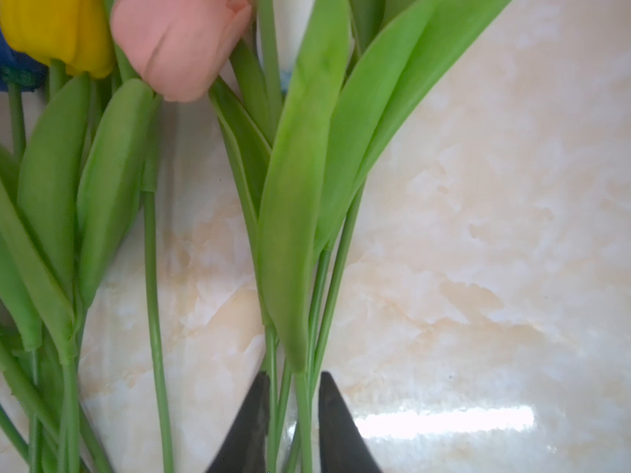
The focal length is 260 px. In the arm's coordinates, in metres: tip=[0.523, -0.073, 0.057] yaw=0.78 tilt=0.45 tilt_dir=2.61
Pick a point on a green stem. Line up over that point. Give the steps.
Green stem: pixel (150, 224)
Going straight down, the gripper lands at: (299, 336)
Gap right in the image ~ -0.070 m
Gap up in the image ~ 0.055 m
Image right, in the arm's axes = (cos(yaw), sin(yaw)) = (cos(0.78), sin(0.78)) = (0.711, 0.703)
Image up, in the arm's axes = (-sin(yaw), cos(yaw)) = (-0.703, 0.711)
Move = gap right * image right + gap up * image up = -0.070 * (0.711, 0.703) + 0.055 * (-0.703, 0.711) = (-0.088, -0.010) m
Target = tip + move = (0.523, -0.073) + (-0.088, -0.010) = (0.435, -0.083) m
Distance to move = sqrt((-0.088)**2 + (-0.010)**2) = 0.089 m
Lined up already (within 0.02 m)? 0.089 >= 0.02, so no
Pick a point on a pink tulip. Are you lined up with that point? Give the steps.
Pink tulip: pixel (176, 38)
Going straight down, the gripper lands at: (299, 336)
Gap right in the image ~ -0.035 m
Gap up in the image ~ 0.111 m
Image right, in the arm's axes = (cos(yaw), sin(yaw)) = (cos(0.78), sin(0.78)) = (0.711, 0.703)
Image up, in the arm's axes = (-sin(yaw), cos(yaw)) = (-0.703, 0.711)
Move = gap right * image right + gap up * image up = -0.035 * (0.711, 0.703) + 0.111 * (-0.703, 0.711) = (-0.103, 0.054) m
Target = tip + move = (0.523, -0.073) + (-0.103, 0.054) = (0.420, -0.019) m
Distance to move = sqrt((-0.103)**2 + 0.054**2) = 0.116 m
Lined up (within 0.02 m)? 0.116 >= 0.02, so no
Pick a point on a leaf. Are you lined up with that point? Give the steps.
Leaf: pixel (47, 184)
Going straight down, the gripper lands at: (299, 336)
Gap right in the image ~ -0.100 m
Gap up in the image ~ 0.071 m
Image right, in the arm's axes = (cos(yaw), sin(yaw)) = (cos(0.78), sin(0.78)) = (0.711, 0.703)
Image up, in the arm's axes = (-sin(yaw), cos(yaw)) = (-0.703, 0.711)
Move = gap right * image right + gap up * image up = -0.100 * (0.711, 0.703) + 0.071 * (-0.703, 0.711) = (-0.121, -0.020) m
Target = tip + move = (0.523, -0.073) + (-0.121, -0.020) = (0.402, -0.093) m
Distance to move = sqrt((-0.121)**2 + (-0.020)**2) = 0.123 m
Lined up (within 0.02 m)? 0.123 >= 0.02, so no
